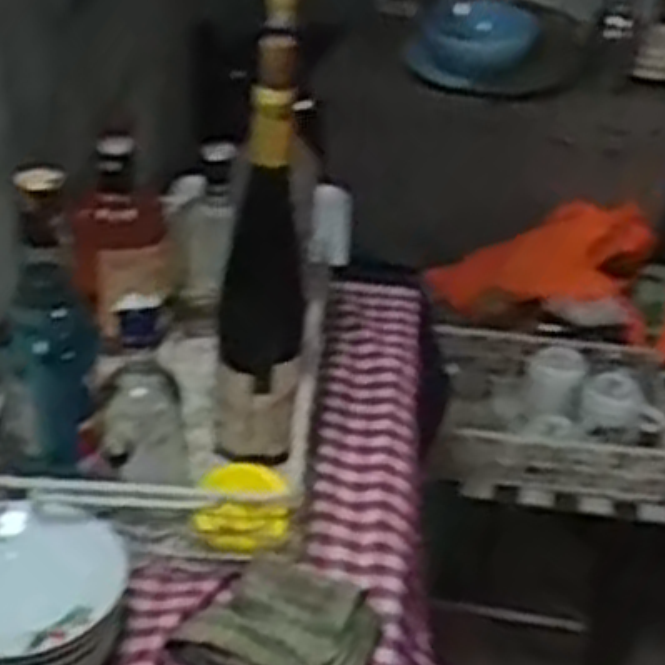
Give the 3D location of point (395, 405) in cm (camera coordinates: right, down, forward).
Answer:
(5.7, 6.6, 114.7)

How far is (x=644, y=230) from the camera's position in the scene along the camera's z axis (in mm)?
1855

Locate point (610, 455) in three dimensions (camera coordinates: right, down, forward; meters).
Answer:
(0.356, 0.157, 1.612)

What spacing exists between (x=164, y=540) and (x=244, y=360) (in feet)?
0.504

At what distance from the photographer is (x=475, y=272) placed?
5.921 feet

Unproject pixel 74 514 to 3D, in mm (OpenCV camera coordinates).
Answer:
(-185, 130, 914)

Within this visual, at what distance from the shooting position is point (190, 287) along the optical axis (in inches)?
47.89

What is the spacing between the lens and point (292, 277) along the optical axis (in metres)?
1.000

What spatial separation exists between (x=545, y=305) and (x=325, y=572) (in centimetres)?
88.4

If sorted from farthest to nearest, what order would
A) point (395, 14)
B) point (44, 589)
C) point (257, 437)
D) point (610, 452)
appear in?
point (395, 14), point (610, 452), point (257, 437), point (44, 589)

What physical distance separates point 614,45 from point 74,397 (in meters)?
1.205

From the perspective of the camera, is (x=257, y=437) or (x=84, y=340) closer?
(x=84, y=340)

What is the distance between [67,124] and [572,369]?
0.773 m

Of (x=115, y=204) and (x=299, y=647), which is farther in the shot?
(x=115, y=204)

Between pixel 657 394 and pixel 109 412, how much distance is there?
93.1 centimetres

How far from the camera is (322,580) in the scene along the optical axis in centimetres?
93.8

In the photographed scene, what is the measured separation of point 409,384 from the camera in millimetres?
1202

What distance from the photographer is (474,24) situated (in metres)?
1.868

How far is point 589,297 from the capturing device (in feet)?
5.948

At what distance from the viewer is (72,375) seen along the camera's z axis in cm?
93.1

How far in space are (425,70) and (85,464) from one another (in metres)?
1.107

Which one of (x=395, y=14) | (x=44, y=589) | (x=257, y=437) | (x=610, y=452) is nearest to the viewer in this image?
(x=44, y=589)

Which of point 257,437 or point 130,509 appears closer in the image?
point 130,509
